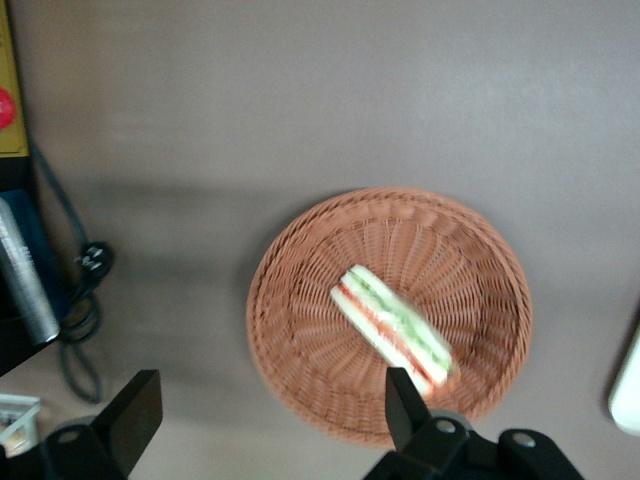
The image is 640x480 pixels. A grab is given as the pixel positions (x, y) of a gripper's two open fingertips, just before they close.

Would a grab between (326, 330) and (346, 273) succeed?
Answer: No

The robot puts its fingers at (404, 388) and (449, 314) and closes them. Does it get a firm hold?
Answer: Yes

